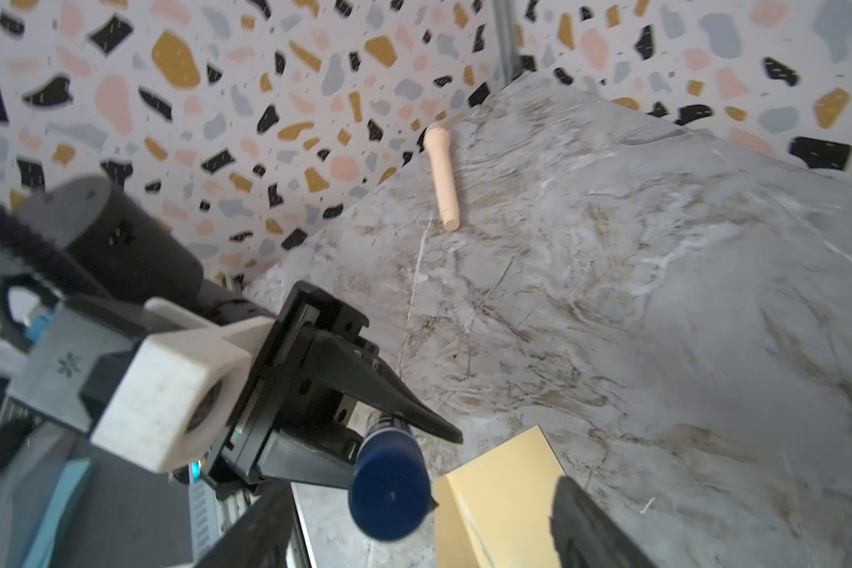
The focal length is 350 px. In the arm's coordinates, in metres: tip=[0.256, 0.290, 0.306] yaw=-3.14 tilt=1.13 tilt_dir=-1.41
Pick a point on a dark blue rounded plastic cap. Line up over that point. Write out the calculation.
Dark blue rounded plastic cap: at (391, 483)
Where the gripper would land: (425, 499)
Error right in the picture ≈ -0.009 m
Error up in the picture ≈ 0.004 m
Picture right, in the arm's axes = (cos(yaw), sin(yaw)) = (cos(-3.14), sin(-3.14)) = (-1.000, -0.002)
Picture up, in the arm's axes = (-sin(yaw), cos(yaw)) = (0.002, -1.000)
Move = error right · picture right + error up · picture up = -0.009 · (-1.000, -0.002) + 0.004 · (0.002, -1.000) = (0.009, -0.004) m
Target = tip + move = (0.256, 0.290) + (0.009, -0.004) = (0.265, 0.286) m
Length of the move = √(0.009² + (-0.004)²) = 0.010 m
Lined up before moving (within 0.02 m)? 0.010 < 0.02, so yes
